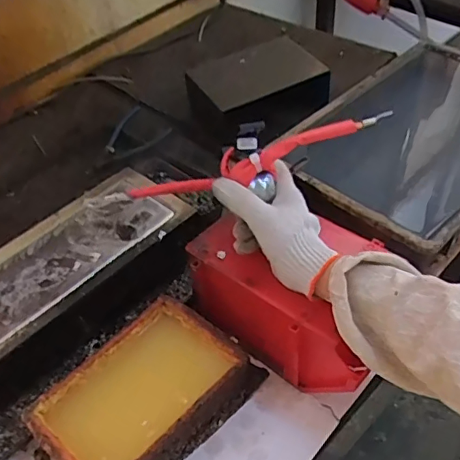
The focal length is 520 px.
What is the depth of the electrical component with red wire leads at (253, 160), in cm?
53.1
